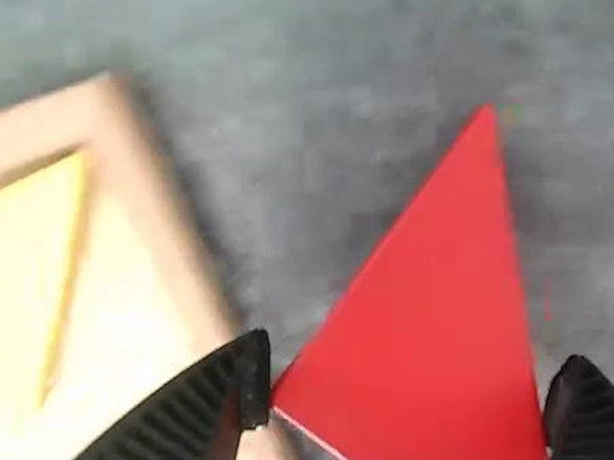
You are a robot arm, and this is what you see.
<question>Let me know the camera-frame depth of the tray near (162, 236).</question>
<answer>Its depth is about 125 mm.</answer>
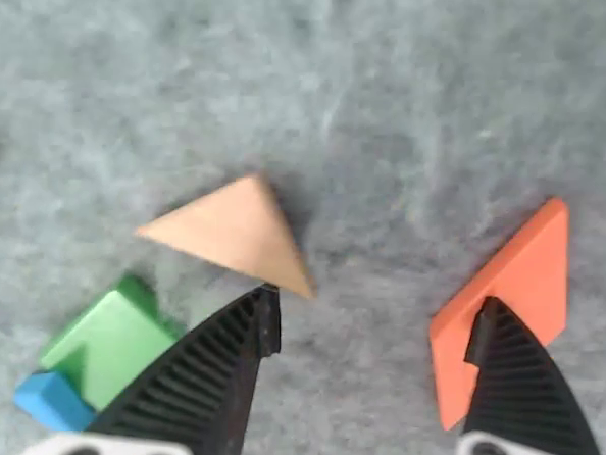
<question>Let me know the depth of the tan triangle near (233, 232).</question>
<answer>Its depth is about 108 mm.</answer>
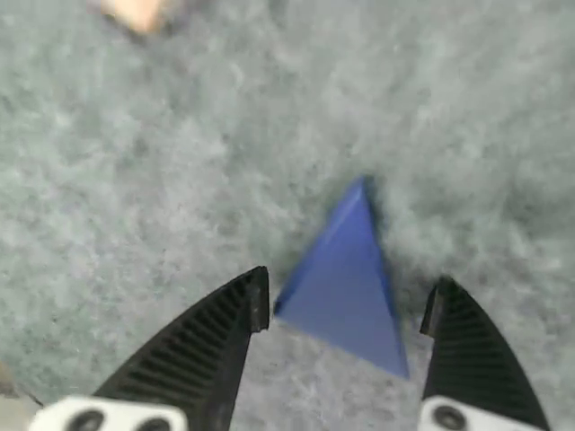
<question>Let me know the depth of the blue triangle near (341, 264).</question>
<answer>Its depth is about 119 mm.</answer>
